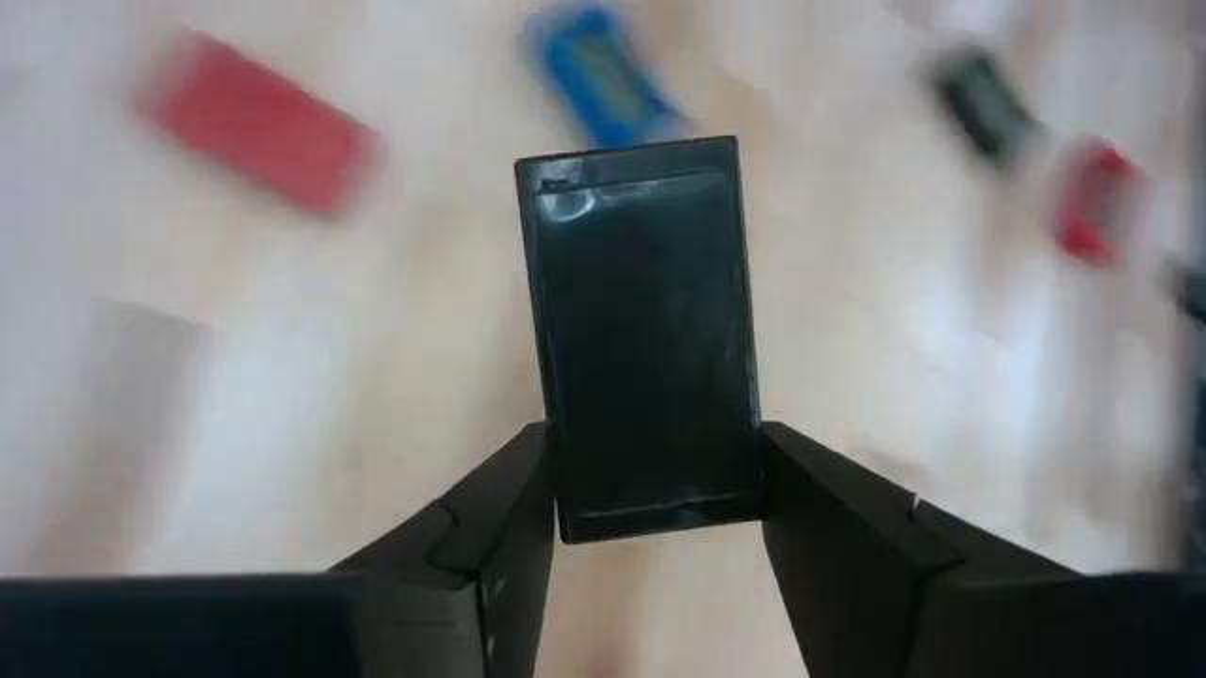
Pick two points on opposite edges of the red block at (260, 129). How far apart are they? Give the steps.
Real span ≈ 3.5 cm
Edges: (238, 168), (288, 81)
Span in the image = √((288 - 238)² + (168 - 81)²) = 100 px
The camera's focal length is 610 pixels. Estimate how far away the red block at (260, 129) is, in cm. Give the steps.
Depth = focal length · real span / span in the image = 610 · 3.5 / 100 = 21.4 cm
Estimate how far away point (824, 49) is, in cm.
31.0
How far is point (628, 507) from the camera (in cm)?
10.5
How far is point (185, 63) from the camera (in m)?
0.206
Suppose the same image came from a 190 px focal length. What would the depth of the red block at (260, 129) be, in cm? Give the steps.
Depth = focal length · real span / span in the image = 190 · 3.5 / 100 = 6.7 cm
